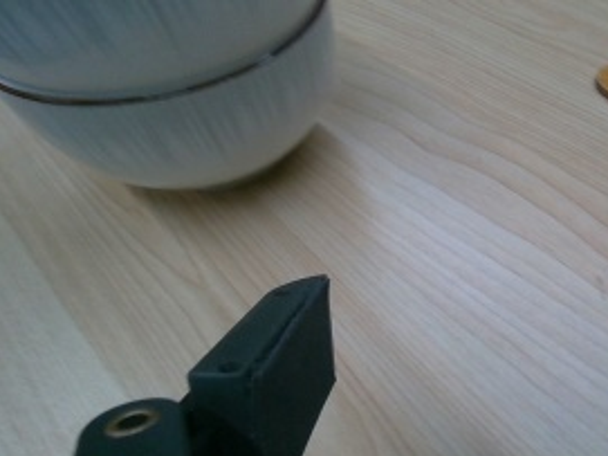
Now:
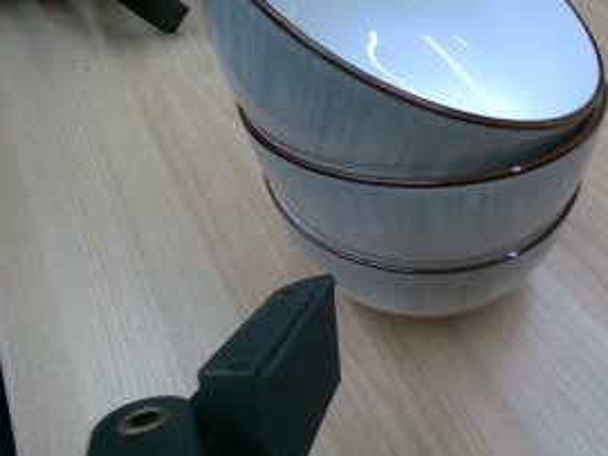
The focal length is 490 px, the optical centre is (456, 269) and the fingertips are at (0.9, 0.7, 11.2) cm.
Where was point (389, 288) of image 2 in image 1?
[122, 136]
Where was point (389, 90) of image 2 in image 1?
out of view
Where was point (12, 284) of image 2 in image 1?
out of view
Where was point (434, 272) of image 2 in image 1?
[152, 99]
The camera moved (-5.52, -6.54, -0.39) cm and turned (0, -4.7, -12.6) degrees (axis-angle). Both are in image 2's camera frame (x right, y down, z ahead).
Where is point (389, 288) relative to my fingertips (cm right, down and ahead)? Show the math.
Same point in image 1: (122, 136)
Lens distortion: small
Without the rotation = (122, 136) rotated by (0, 4.7, 12.6) degrees = (212, 80)
Parallax in y = 80 − 288 = -208 px
Pixels from centre = 80 − 269 = -189 px
Depth = (focal length × move down − pixels from centre × move ahead) / parallax = (490 × (-6.54) − (-189) × (-0.39)) / (-208) = (-3204.6 − 73.71) / (-208) = -3278.31 / (-208) = 15.8 cm
Right of the camera = (x − centre x) × depth / focal length = (389 − 456) × 15.8 / 490 = -2.2 cm
Down from the camera = (y − centre y) × depth / focal length = (288 − 269) × 15.8 / 490 = 0.6 cm
Offset = (right, down, depth) − fingertips = (-2.2, 0.6, 15.8) − (0.9, 0.7, 11.2) = (-3.1, -0.1, 4.6) cm
If I closed now, would that point be between the fingertips? no
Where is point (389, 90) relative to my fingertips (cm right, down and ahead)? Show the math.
Same point in image 1: out of view, so can't triangulate
Depth ≈ 10.0 cm
Right of the camera = (x − centre x) × depth / focal length = (389 − 456) × 10.0 / 490 = -1.4 cm
Down from the camera = (y − centre y) × depth / focal length = (90 − 269) × 10.0 / 490 = -3.7 cm
Offset = (right, down, depth) − fingertips = (-1.4, -3.7, 10.0) − (0.9, 0.7, 11.2) = (-2.3, -4.4, -1.2) cm
If I closed now, would that point be between the fingertips? no
